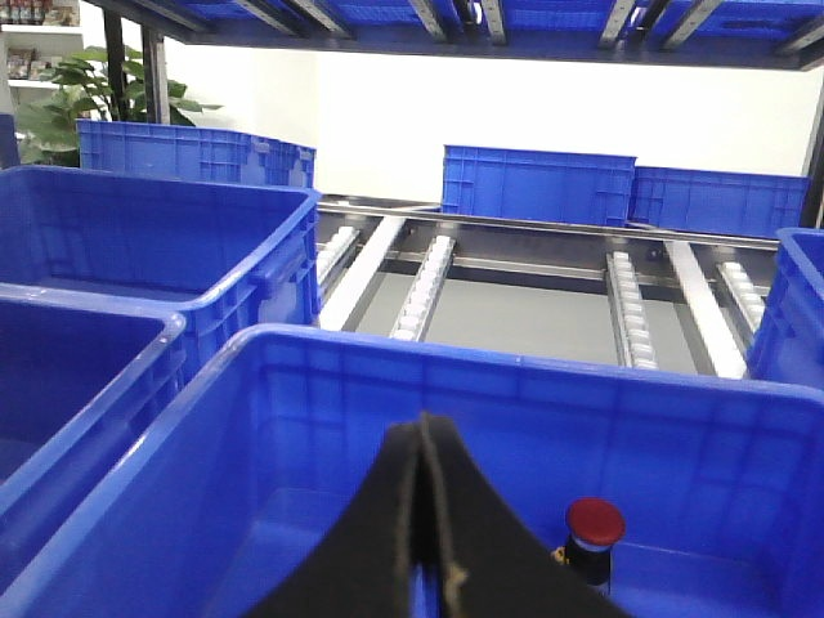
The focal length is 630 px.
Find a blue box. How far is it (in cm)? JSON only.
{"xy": [533, 186], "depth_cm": 121.3}
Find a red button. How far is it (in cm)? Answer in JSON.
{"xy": [596, 522], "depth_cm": 41.1}
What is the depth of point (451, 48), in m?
1.839
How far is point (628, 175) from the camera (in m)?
1.175
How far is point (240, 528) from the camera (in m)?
0.471
